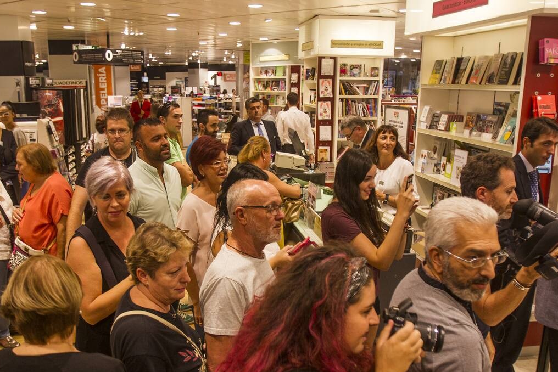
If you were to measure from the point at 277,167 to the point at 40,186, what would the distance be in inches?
102

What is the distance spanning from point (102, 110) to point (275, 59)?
19.0 feet

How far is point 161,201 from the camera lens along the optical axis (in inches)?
129

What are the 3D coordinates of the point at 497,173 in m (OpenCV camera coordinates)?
(1.16, -0.07, 2.57)

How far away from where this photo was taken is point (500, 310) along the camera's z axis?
6.27 feet

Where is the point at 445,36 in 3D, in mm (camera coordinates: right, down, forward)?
(1837, -1649, 5369)

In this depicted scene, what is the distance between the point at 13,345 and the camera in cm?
382

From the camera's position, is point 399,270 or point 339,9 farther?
point 339,9

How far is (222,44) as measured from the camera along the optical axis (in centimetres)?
1757

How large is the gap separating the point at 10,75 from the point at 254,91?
25.2 ft

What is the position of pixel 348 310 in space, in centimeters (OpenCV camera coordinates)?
(17, 30, 117)

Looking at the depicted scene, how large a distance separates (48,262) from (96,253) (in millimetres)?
617

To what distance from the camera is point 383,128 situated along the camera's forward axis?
4.44 m

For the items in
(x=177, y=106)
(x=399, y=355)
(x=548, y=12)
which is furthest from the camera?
(x=177, y=106)

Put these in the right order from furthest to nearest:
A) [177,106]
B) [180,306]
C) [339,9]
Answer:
[339,9], [177,106], [180,306]

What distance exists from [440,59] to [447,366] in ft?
15.0

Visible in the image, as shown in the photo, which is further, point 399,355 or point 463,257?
point 463,257

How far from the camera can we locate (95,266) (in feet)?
6.94

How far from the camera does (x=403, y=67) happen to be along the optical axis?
26980mm

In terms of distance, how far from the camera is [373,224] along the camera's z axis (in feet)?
8.67

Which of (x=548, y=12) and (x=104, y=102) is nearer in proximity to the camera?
(x=548, y=12)

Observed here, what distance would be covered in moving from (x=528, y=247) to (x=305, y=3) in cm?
654

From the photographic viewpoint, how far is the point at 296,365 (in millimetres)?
1070
